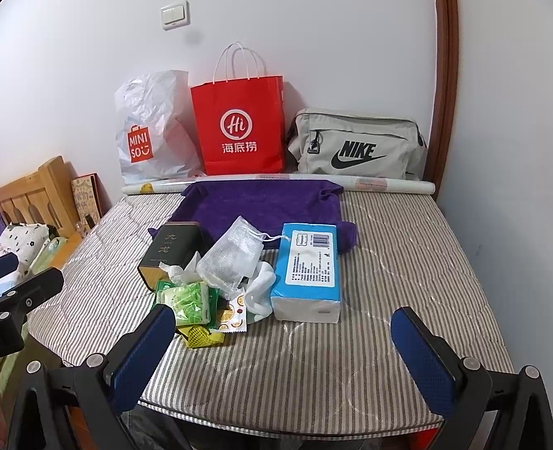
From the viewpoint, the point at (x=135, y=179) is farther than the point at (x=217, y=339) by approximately 371 mm.
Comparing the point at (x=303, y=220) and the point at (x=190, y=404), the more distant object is the point at (x=303, y=220).
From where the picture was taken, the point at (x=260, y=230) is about 504 mm away.
